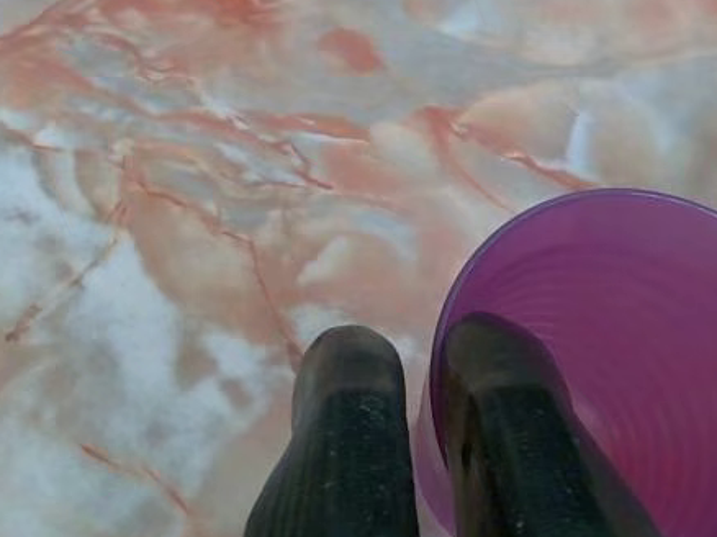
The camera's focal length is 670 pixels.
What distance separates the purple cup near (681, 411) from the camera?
141 millimeters
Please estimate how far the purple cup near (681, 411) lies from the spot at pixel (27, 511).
164 millimeters
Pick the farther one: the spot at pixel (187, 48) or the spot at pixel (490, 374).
the spot at pixel (187, 48)
